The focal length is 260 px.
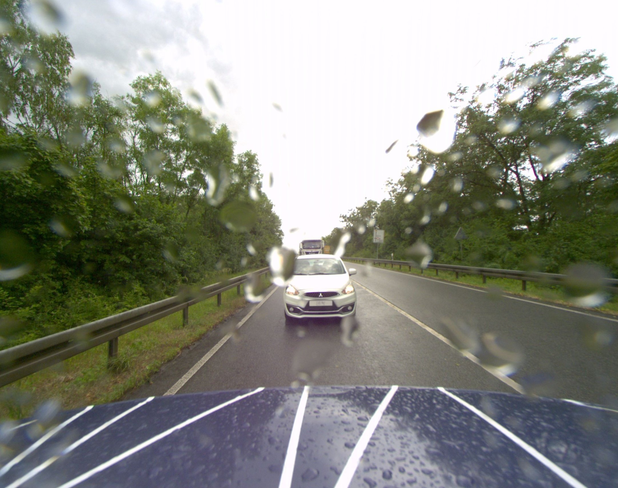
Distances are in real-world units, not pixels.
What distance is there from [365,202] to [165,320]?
51.0 meters

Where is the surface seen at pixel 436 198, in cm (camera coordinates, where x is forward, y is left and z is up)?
(1963, -949, 337)

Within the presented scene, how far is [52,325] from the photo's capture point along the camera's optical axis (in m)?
5.51

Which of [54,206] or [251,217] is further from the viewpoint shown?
[251,217]

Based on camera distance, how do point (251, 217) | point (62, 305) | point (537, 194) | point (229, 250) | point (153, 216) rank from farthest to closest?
point (251, 217), point (229, 250), point (537, 194), point (153, 216), point (62, 305)

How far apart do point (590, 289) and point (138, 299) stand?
39.5 feet

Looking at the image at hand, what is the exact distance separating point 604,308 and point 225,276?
52.7 ft

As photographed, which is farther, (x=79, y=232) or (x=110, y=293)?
(x=110, y=293)

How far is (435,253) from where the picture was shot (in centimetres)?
1946

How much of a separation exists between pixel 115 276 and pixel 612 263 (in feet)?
52.5

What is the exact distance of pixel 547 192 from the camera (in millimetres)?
14579

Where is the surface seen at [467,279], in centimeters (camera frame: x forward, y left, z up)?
(1358, -826, -189)

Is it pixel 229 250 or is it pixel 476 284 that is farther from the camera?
pixel 229 250

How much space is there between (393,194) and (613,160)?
18.2 metres

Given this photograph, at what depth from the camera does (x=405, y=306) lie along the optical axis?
762 centimetres

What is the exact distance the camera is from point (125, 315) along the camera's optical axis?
6.92m

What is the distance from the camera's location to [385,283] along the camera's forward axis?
43.0ft

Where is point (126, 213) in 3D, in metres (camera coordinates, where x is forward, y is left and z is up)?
(8.95, 6.25, 1.02)

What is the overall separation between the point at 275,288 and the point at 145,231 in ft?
19.3

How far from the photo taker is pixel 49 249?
6.34 metres

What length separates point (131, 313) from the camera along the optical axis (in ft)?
23.7

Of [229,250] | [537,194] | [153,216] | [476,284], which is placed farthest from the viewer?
[229,250]

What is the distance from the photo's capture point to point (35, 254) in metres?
6.39
